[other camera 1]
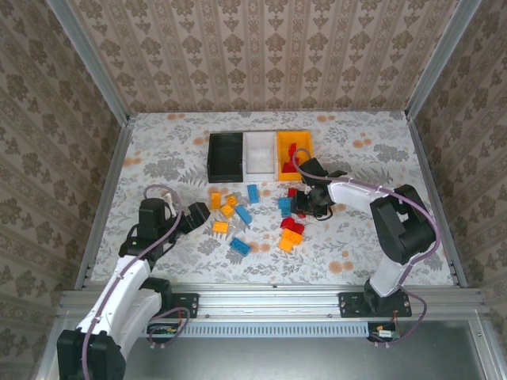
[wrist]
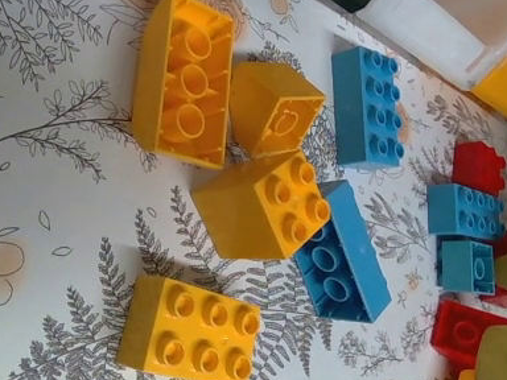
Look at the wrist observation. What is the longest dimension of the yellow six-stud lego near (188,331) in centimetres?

approx. 5.1 centimeters

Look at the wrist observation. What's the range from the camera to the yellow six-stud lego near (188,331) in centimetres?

approx. 18.1 centimeters

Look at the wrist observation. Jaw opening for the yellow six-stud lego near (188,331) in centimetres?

approx. 3.1 centimeters

